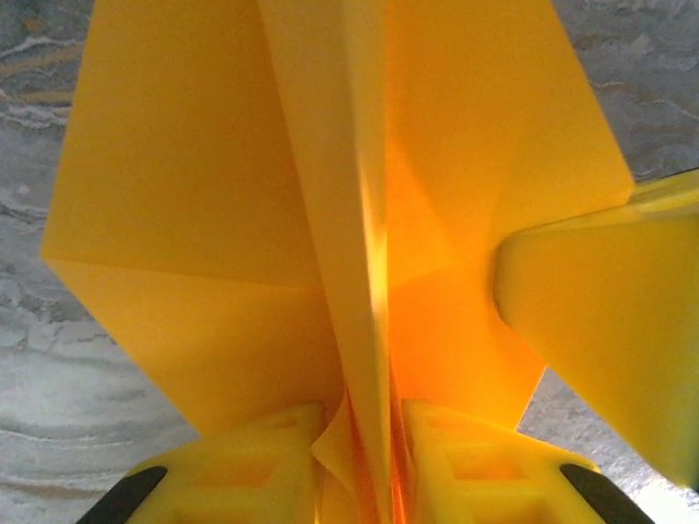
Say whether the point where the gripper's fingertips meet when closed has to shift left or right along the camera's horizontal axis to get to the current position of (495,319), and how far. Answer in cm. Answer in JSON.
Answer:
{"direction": "right", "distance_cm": 2.9}

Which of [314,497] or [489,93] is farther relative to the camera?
[489,93]

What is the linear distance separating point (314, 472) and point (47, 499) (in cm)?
6.4

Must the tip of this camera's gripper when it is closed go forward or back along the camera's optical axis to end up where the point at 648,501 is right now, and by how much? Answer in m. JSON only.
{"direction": "forward", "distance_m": 0.047}

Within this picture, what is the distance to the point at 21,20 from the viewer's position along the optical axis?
7.3 centimetres

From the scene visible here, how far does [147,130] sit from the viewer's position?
0.08 meters

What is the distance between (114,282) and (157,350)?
0.02 meters

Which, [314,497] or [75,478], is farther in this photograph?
[75,478]

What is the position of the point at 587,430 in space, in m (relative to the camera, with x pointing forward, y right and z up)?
(0.127, 0.069, -0.050)

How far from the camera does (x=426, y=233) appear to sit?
88 mm

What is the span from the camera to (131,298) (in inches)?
3.28

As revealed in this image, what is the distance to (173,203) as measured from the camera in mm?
82

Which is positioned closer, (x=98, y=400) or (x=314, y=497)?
(x=314, y=497)

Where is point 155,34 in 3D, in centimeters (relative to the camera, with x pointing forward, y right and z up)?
(7.7, -3.6, 4.1)

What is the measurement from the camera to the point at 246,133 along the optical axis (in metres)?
0.08

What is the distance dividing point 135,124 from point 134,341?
0.138 feet

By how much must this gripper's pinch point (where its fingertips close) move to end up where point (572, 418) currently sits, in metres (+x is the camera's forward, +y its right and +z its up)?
(0.031, 0.062, -0.011)

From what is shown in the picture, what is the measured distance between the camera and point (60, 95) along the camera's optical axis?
7.6cm

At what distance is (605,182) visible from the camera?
3.39 inches

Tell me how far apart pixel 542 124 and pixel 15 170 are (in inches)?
3.96

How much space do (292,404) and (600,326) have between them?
0.198 feet

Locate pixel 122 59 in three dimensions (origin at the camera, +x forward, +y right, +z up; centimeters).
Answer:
(7.7, -4.2, 3.7)

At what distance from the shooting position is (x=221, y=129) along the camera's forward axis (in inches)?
3.22

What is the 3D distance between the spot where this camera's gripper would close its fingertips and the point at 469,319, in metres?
0.03

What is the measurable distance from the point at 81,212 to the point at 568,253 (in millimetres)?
86
